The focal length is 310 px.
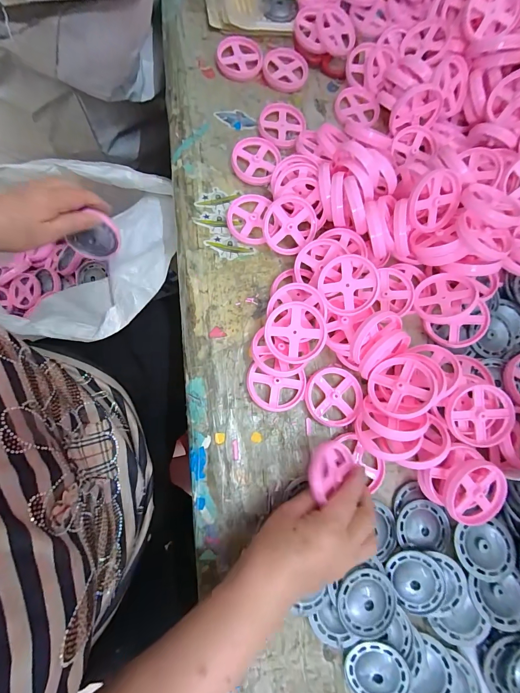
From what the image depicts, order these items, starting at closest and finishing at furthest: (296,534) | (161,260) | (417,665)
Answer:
1. (296,534)
2. (417,665)
3. (161,260)

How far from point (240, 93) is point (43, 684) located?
0.61m

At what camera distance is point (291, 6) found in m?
0.48

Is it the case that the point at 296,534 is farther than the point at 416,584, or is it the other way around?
the point at 416,584

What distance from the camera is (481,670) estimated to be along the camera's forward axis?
290 millimetres

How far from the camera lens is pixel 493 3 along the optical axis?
0.39 meters

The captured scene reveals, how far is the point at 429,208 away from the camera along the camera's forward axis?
35.2 cm

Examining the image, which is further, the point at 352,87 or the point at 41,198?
the point at 352,87

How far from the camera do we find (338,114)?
442mm

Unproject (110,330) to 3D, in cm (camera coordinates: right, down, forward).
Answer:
(-16.3, -1.8, 33.5)

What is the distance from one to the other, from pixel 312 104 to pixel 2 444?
53.9 cm

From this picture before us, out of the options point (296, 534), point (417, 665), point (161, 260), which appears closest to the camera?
point (296, 534)

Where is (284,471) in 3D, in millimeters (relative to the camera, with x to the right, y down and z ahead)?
(26, 133, 326)

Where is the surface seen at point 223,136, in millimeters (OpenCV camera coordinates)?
(-50, -284, 414)

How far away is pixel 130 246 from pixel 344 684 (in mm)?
533

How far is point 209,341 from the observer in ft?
1.16

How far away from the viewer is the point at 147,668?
224 millimetres

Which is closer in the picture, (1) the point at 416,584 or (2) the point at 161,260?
(1) the point at 416,584

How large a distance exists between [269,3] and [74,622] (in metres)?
0.73

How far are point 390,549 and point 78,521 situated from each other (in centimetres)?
29.2

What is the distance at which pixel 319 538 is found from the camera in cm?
24.6

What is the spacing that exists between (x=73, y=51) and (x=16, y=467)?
48.9 cm

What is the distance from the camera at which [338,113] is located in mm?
442
